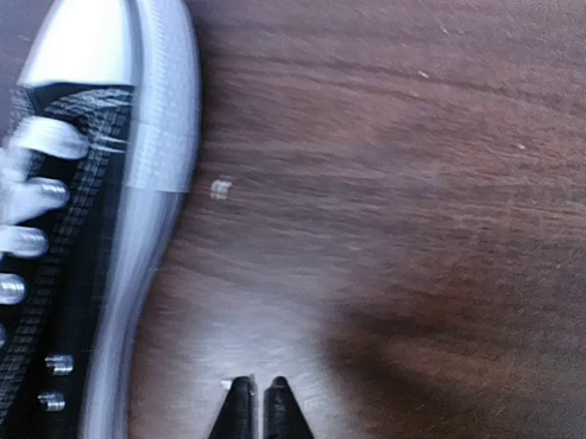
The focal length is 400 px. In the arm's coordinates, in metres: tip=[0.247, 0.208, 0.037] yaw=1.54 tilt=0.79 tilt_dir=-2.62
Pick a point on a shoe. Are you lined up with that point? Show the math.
Shoe: at (45, 266)
Going straight down, the gripper lands at: (298, 371)
Error right in the picture ≈ -0.061 m
Error up in the picture ≈ 0.032 m
Picture right, in the arm's axes = (cos(yaw), sin(yaw)) = (cos(1.54), sin(1.54)) = (0.031, 1.000)
Picture up, in the arm's axes = (-sin(yaw), cos(yaw)) = (-1.000, 0.031)
Move = error right · picture right + error up · picture up = -0.061 · (0.031, 1.000) + 0.032 · (-1.000, 0.031) = (-0.034, -0.060) m
New position = tip + move = (0.247, 0.208) + (-0.034, -0.060) = (0.213, 0.148) m
Distance to move = √((-0.034)² + (-0.060)²) = 0.069 m
Lined up (within 0.02 m)? 0.069 ≥ 0.02, so no
